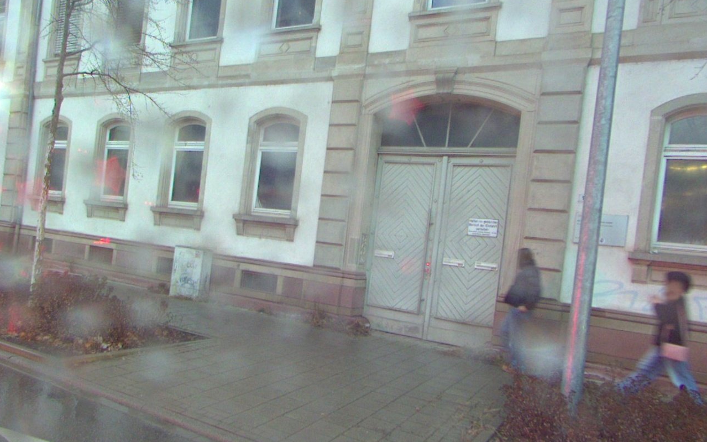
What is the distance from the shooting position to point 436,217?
32.3 ft

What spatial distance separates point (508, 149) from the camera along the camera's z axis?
9430mm

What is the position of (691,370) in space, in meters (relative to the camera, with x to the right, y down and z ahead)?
(3.72, 1.61, 6.44)

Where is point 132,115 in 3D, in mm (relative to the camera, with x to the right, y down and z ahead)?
(-5306, -2425, 12722)

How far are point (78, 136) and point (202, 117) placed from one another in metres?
4.21

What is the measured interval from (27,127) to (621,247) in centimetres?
1446

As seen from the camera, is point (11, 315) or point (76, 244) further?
point (76, 244)

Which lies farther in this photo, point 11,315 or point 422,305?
point 422,305

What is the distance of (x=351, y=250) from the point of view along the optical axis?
995 centimetres

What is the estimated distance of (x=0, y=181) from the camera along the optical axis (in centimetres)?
1465

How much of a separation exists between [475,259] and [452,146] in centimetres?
195

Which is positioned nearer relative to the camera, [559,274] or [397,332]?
[559,274]

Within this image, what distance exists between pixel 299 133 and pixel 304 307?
3.25 m

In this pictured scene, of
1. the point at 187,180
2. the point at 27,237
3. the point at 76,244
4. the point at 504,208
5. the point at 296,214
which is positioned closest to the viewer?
the point at 504,208

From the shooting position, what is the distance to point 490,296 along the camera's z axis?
30.5ft

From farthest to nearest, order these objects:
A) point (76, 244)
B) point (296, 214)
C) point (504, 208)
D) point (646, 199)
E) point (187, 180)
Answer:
point (76, 244)
point (187, 180)
point (296, 214)
point (504, 208)
point (646, 199)

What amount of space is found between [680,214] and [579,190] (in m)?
1.30

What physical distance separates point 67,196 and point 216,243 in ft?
17.1

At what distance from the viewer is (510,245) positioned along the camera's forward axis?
8.83 metres

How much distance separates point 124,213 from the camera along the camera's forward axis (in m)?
12.6

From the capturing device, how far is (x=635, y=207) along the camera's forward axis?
818 cm

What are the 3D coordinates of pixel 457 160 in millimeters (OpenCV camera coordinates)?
(1774, -986, 9781)

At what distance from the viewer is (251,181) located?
11136mm
